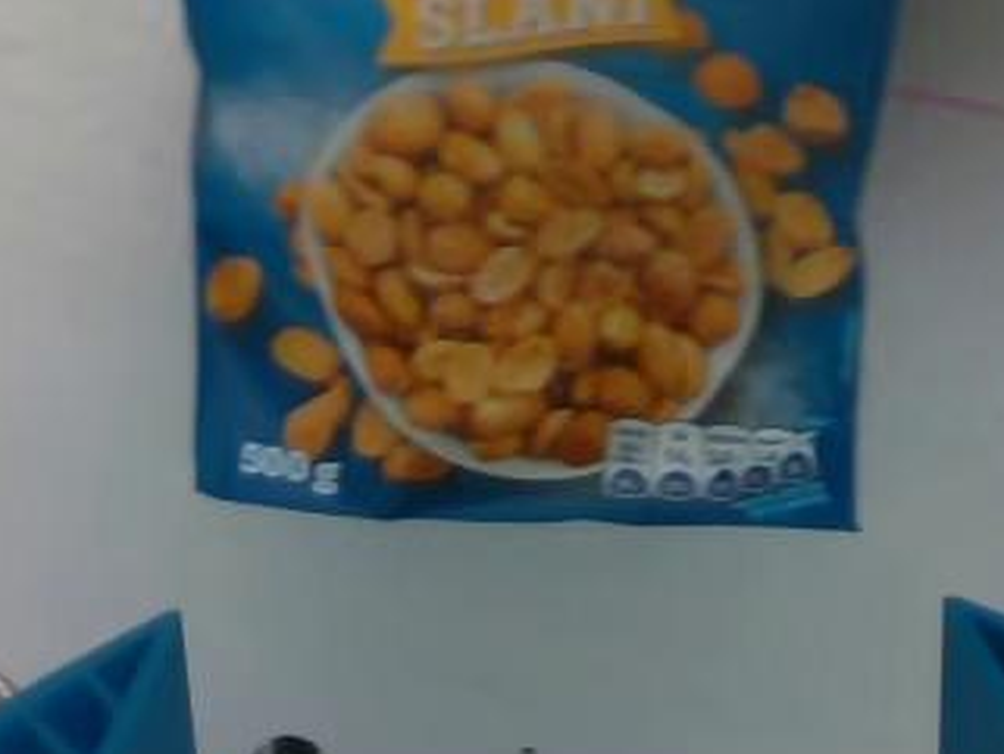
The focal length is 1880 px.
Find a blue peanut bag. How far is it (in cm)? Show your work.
Pixel: (542, 10)
Edges: (198, 137), (874, 137)
Span in pixels = 874 - 198 = 676 px
True span ≈ 12.7 cm
Distance = focal length · true span / span in pixels = 1880 · 12.7 / 676 = 35.3 cm
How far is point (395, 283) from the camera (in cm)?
36.6
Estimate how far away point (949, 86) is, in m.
0.374
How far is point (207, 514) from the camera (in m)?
0.414
